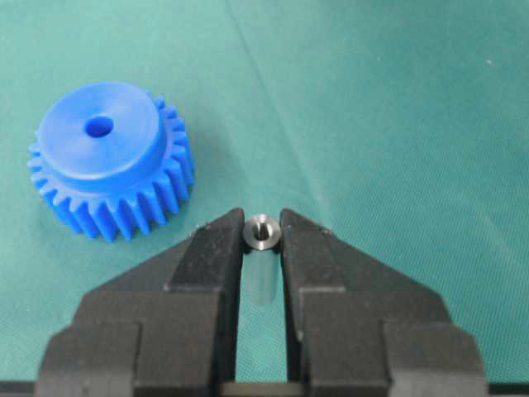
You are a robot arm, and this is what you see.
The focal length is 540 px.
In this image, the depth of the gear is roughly 10 in.
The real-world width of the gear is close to 3 in.
